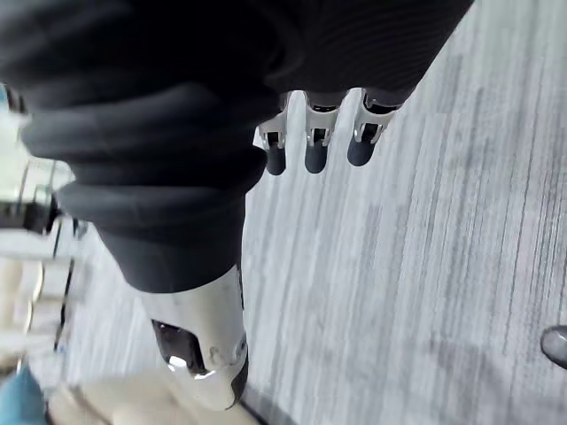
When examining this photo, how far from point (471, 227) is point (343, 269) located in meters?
0.299

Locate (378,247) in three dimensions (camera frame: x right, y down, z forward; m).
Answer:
(0.240, 0.058, 0.637)

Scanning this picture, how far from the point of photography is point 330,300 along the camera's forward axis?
725mm

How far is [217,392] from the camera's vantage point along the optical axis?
76 millimetres

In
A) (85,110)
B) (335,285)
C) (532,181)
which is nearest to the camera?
(85,110)

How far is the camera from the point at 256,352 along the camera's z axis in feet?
2.896

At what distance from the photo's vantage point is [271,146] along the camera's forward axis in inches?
6.60

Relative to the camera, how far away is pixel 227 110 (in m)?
0.049

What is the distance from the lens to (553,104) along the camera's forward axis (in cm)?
44.2

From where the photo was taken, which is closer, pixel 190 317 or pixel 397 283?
pixel 190 317

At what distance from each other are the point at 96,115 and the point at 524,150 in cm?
62.3

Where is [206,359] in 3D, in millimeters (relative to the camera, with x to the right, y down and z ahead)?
(-18, 35, 70)

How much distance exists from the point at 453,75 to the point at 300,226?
0.510 meters

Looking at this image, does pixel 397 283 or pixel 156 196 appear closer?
pixel 156 196

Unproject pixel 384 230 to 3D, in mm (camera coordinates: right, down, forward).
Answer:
(252, 18, 632)

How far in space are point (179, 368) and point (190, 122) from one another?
62mm

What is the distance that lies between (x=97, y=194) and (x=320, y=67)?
5.9cm

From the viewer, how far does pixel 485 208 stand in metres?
0.489

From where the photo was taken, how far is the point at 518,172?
461 mm

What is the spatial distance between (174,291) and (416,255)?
1.966 feet

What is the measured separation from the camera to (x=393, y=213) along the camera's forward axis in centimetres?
61.9

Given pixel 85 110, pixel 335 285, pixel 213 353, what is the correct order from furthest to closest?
pixel 335 285 → pixel 213 353 → pixel 85 110

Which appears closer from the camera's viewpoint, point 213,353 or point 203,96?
point 203,96
